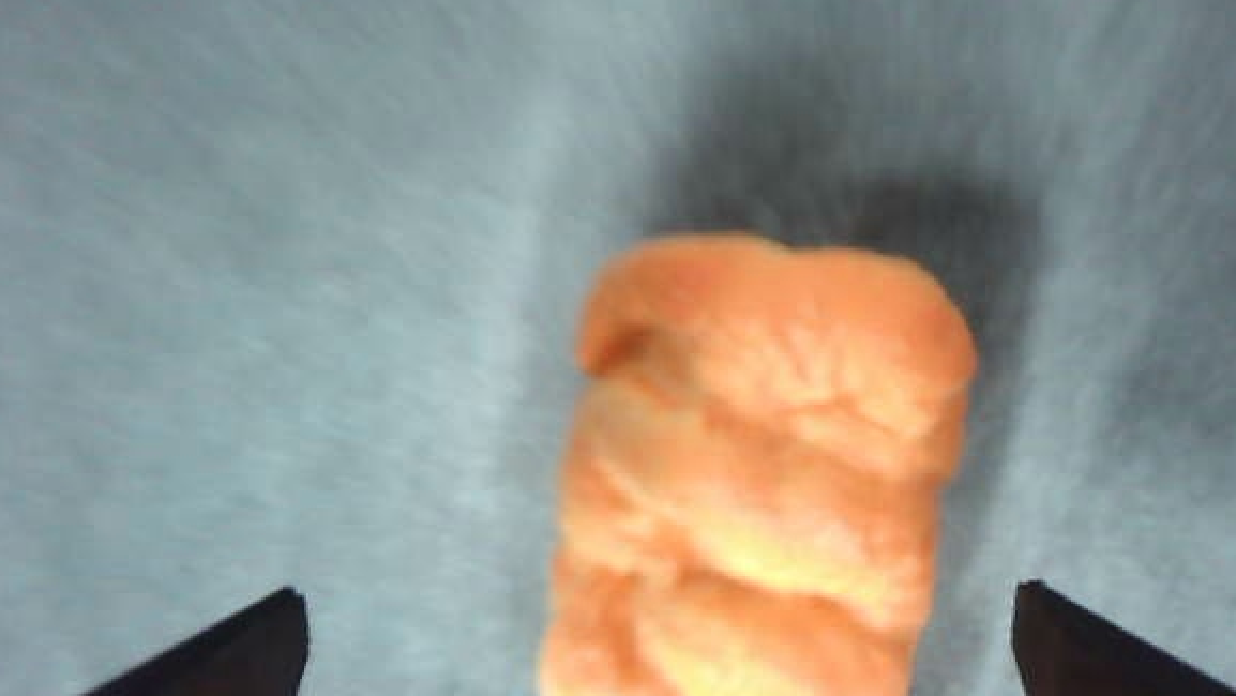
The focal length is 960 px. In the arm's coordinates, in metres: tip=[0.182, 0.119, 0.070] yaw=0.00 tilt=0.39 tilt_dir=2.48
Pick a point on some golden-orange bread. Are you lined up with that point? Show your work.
Golden-orange bread: pixel (750, 560)
Where the gripper would land: (672, 611)
Gap right in the picture: about 0.010 m
Gap up in the picture: about 0.007 m
Picture right, in the arm's axes = (cos(yaw), sin(yaw)) = (cos(0.00), sin(0.00)) = (1.000, 0.000)
Picture up, in the arm's axes = (-sin(yaw), cos(yaw)) = (0.000, 1.000)
Move = gap right * picture right + gap up * picture up = 0.010 * (1.000, 0.000) + 0.007 * (0.000, 1.000) = (0.010, 0.007) m
Target = tip + move = (0.182, 0.119) + (0.010, 0.007) = (0.192, 0.126) m
Length of the move = sqrt(0.010^2 + 0.007^2) = 0.012 m
Lined up (within 0.02 m)? 0.012 < 0.02, so yes
